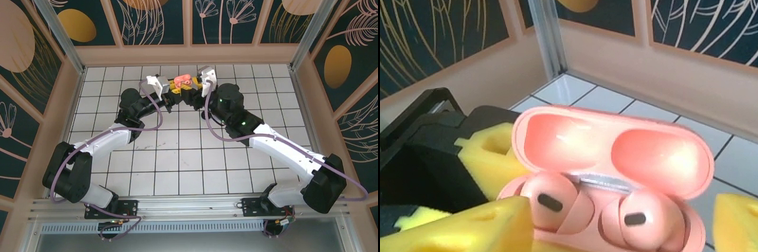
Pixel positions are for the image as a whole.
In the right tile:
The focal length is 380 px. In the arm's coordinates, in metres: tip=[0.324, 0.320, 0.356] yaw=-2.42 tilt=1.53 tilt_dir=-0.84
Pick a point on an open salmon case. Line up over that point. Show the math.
Open salmon case: at (614, 172)
Where the gripper would land: (625, 229)
Error right in the image ~ -0.003 m
Error up in the image ~ 0.018 m
Image right, in the arm's axes = (cos(yaw), sin(yaw)) = (cos(-2.42), sin(-2.42)) = (-0.751, -0.661)
Image up, in the arm's axes = (-sin(yaw), cos(yaw)) = (0.661, -0.751)
Move = error right * image right + error up * image up = -0.003 * (-0.751, -0.661) + 0.018 * (0.661, -0.751) = (0.014, -0.012) m
Goal = tip + move = (0.324, 0.320) + (0.014, -0.012) = (0.338, 0.308) m
Distance to move = sqrt(0.014**2 + (-0.012)**2) = 0.018 m
Lined up before the move (within 0.02 m)? 0.018 < 0.02, so yes
